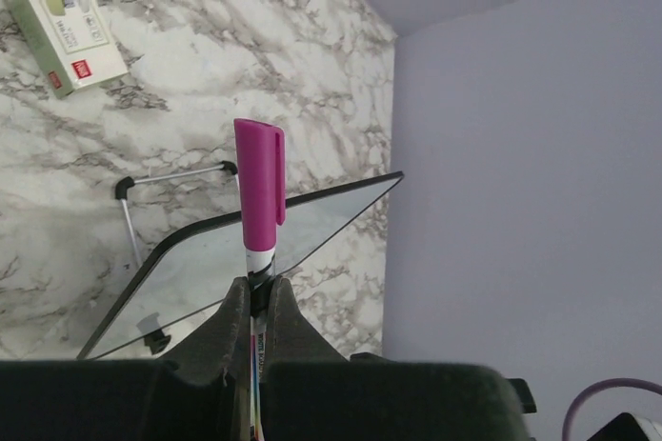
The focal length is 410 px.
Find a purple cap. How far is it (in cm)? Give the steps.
Position in the image: (258, 137)
Edges: (259, 122), (261, 250)
Apparent span = √((261 − 259)² + (250 − 122)²) = 128 px
Real span ≈ 4.0 cm
Distance from the camera = focal length × real span ÷ apparent span = 410 × 4.0 ÷ 128 = 12.8 cm
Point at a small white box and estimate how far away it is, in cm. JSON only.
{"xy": [62, 24], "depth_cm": 31.5}
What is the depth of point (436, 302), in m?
0.83
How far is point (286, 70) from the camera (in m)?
0.59
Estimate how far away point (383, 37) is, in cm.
83.3
